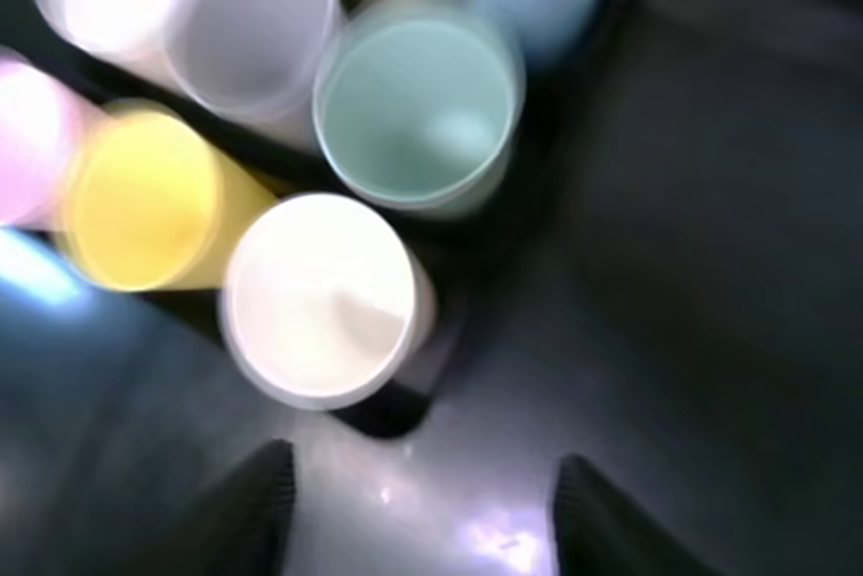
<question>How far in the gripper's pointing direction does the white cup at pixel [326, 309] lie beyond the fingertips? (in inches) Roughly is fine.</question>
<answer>4 in</answer>
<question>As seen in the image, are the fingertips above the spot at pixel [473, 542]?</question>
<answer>yes</answer>
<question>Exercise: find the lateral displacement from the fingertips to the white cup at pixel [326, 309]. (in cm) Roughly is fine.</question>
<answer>left: 4 cm</answer>
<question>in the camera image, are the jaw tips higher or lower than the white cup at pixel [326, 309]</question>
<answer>lower</answer>
